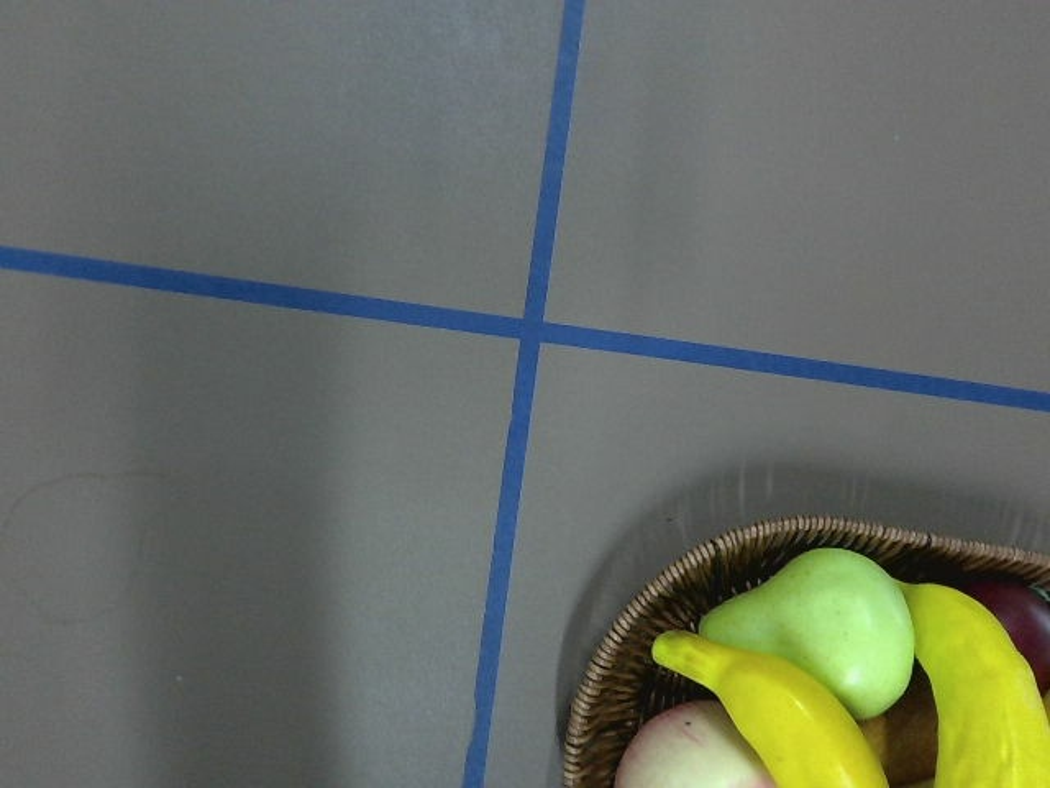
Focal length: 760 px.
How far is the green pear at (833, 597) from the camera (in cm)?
33.8
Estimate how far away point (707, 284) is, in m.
0.383
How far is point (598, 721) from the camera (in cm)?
34.7
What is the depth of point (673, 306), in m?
0.381
